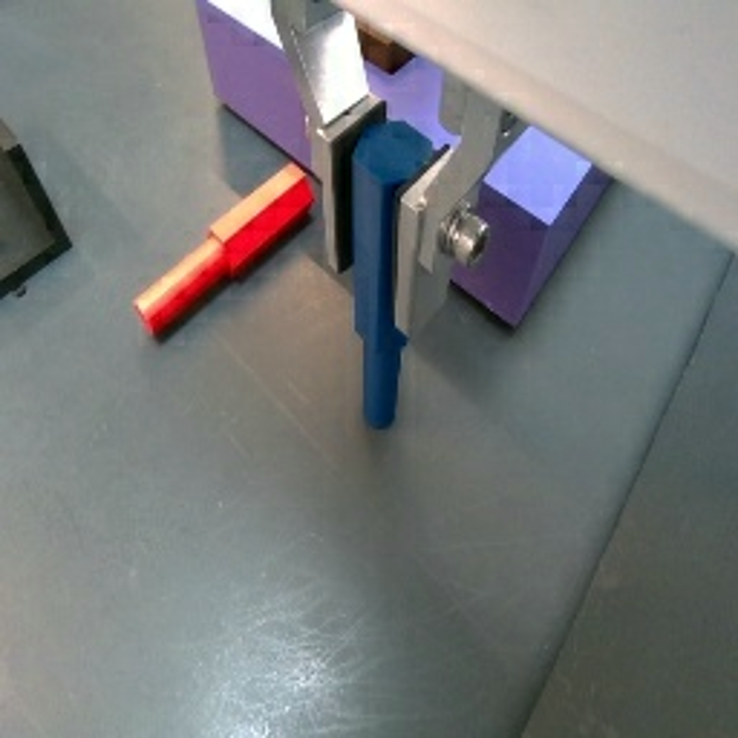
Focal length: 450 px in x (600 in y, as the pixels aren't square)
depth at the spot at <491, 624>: 16cm
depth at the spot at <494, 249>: 20cm
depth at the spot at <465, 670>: 16cm
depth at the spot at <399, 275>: 13cm
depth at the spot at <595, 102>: 6cm
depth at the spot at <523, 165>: 19cm
